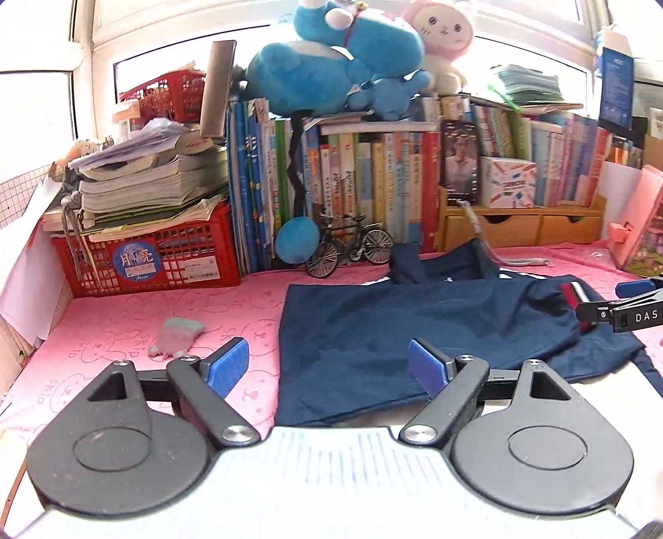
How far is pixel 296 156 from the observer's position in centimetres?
45.8

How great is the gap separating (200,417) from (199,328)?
13.34 inches

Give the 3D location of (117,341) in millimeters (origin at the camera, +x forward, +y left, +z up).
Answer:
(351, 301, -102)

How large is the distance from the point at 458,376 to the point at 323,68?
1.518 ft

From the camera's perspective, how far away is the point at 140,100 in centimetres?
36.3

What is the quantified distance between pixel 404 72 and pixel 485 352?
44.3 centimetres

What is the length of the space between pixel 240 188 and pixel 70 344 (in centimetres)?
37.0

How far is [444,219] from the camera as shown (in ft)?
1.702

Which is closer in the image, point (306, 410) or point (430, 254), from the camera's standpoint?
point (306, 410)

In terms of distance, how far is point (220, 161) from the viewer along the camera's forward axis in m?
0.483

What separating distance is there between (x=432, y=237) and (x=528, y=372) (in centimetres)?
48.0

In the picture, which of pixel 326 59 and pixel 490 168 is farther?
pixel 490 168

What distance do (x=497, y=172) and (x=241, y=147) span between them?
43.8 cm

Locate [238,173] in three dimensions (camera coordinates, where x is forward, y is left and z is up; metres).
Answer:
(0.435, 0.139, 0.143)

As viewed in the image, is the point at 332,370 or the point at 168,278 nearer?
the point at 332,370

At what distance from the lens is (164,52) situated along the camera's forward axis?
0.495m

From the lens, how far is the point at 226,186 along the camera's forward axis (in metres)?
0.487

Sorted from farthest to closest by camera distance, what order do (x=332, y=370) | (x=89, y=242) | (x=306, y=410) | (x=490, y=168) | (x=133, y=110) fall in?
(x=490, y=168), (x=89, y=242), (x=133, y=110), (x=332, y=370), (x=306, y=410)

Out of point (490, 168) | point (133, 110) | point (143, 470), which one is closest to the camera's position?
point (143, 470)

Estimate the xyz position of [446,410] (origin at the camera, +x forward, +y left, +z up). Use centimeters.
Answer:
(6.5, -2.7, -3.4)

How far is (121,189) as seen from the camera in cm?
36.0

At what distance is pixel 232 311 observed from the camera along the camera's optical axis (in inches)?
16.51

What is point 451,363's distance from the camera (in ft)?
0.322
